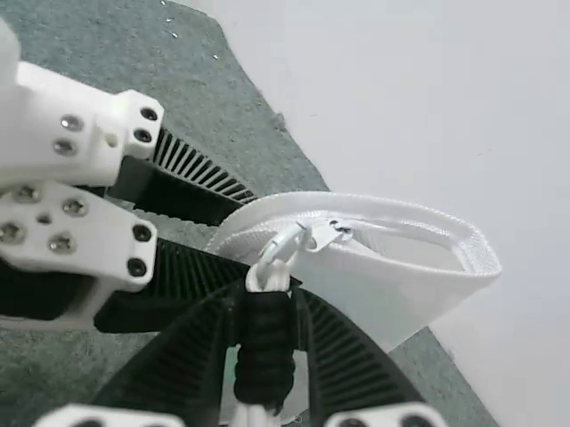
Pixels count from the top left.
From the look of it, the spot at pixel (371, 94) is 52 centimetres from the camera.
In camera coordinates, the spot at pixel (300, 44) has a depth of 58 centimetres.
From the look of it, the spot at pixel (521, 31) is 41 centimetres from the camera.
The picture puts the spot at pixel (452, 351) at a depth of 49 centimetres.
